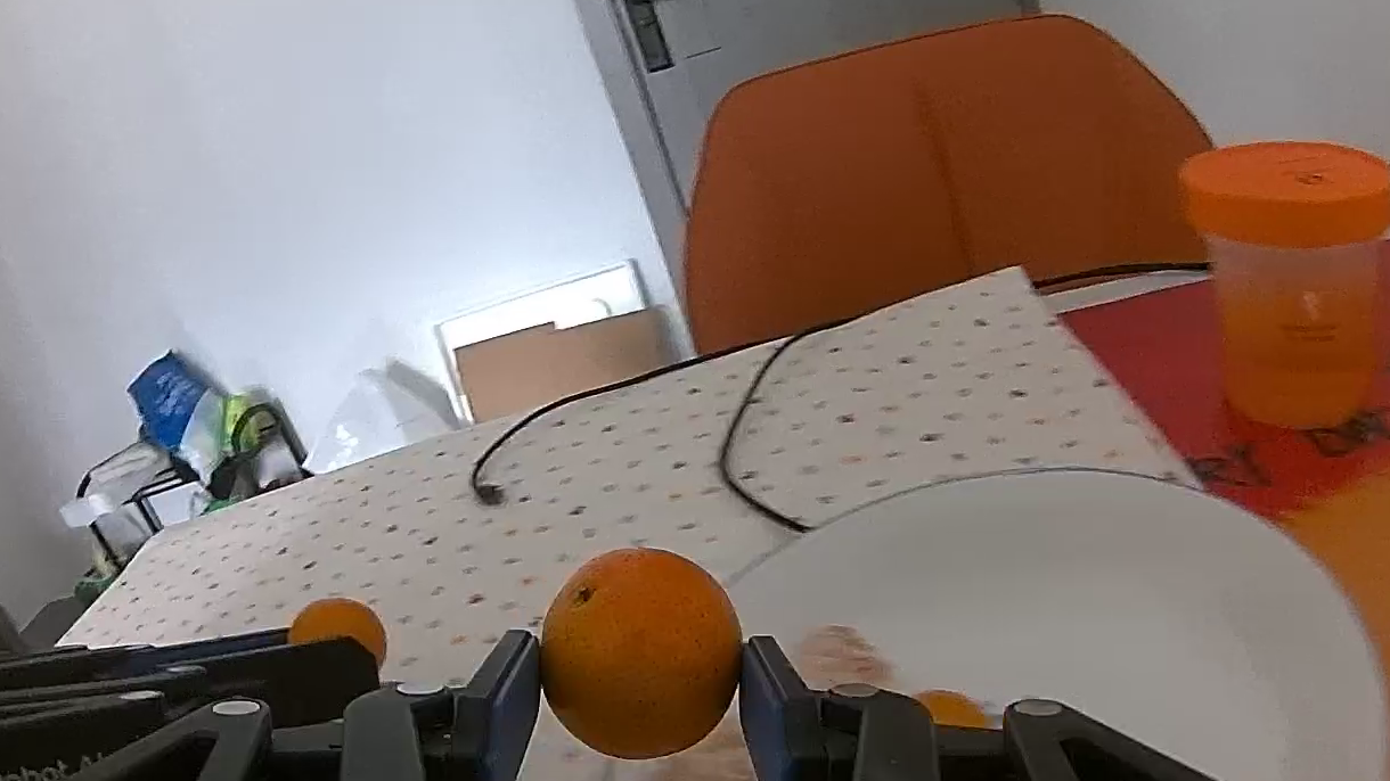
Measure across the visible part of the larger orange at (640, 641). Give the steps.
Physical size ~ 3.3 cm
Endpoints: (635, 758), (645, 549)
Apparent size = sqrt((645 - 635)**2 + (758 - 549)**2) = 209 px
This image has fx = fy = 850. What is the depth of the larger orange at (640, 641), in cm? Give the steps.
Depth = focal length * physical size / apparent size = 850 * 3.3 / 209 = 13.4 cm
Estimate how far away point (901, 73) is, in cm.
65.1
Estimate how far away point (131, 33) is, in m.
1.502
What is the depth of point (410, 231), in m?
1.693
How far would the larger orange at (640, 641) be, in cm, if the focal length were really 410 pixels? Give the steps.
Depth = focal length * physical size / apparent size = 410 * 3.3 / 209 = 6.5 cm
